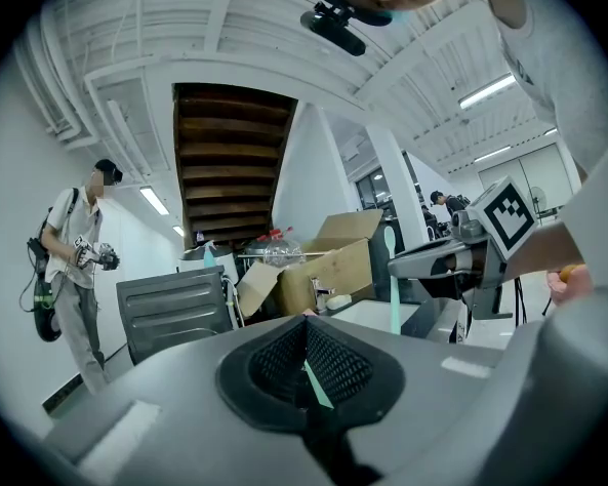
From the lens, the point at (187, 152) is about 1.2 metres away.
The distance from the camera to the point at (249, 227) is 2.3 metres.
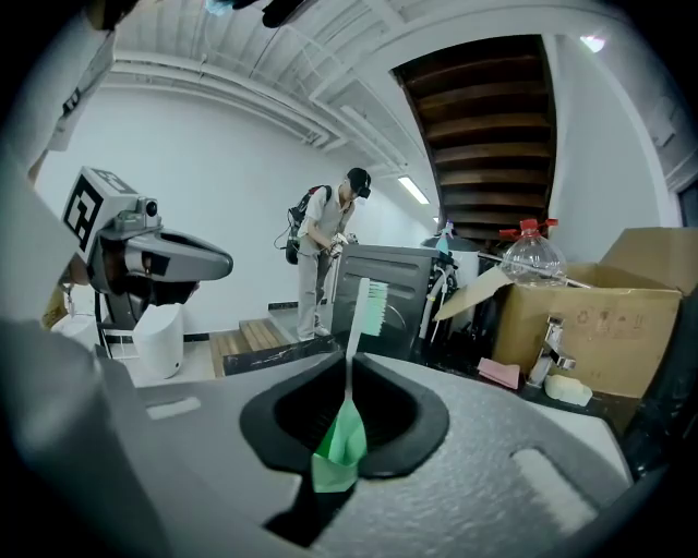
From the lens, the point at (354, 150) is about 2.1 metres away.
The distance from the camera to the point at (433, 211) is 3.7 metres.
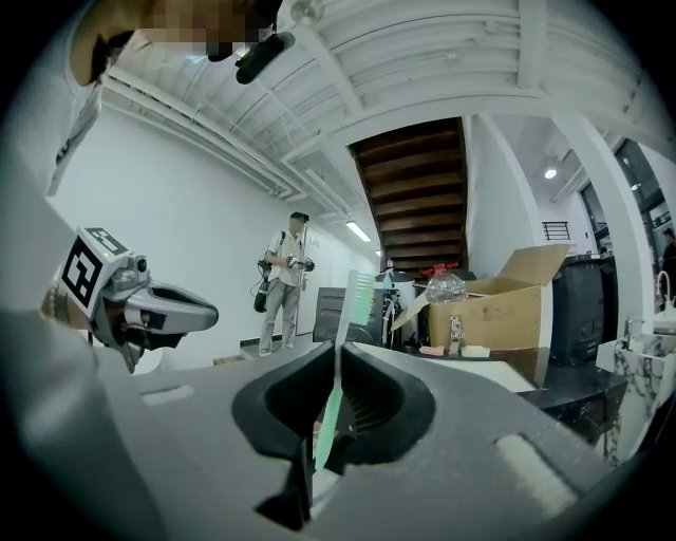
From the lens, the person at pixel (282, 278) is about 1.6 metres away.
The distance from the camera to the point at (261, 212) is 2.0 metres.
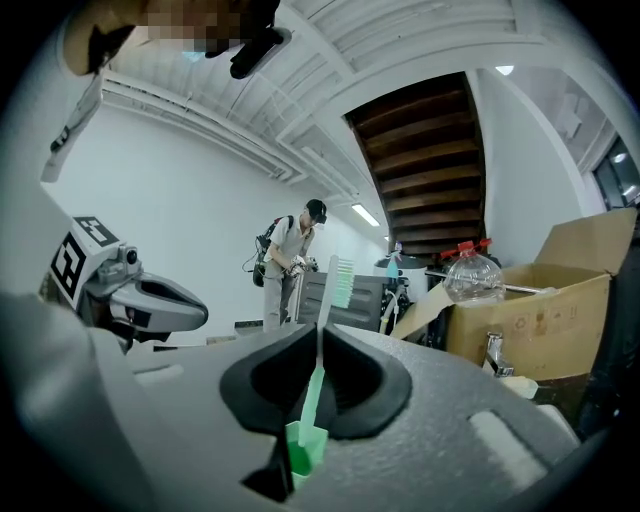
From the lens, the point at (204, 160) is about 1.4 metres away.
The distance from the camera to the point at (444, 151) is 1.0 metres.
